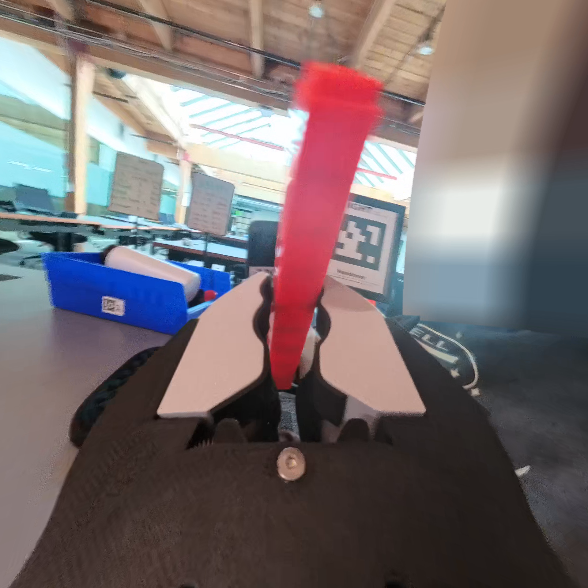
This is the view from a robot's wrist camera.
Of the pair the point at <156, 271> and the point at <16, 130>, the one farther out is the point at <16, 130>.
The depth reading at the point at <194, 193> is 56.9 in.
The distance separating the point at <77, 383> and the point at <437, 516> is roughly 14.7 in.
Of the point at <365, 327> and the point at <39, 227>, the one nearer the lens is the point at <365, 327>.
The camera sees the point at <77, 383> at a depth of 11.3 in.
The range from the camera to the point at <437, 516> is 1.7 in.
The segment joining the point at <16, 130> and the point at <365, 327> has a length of 259.7 in.
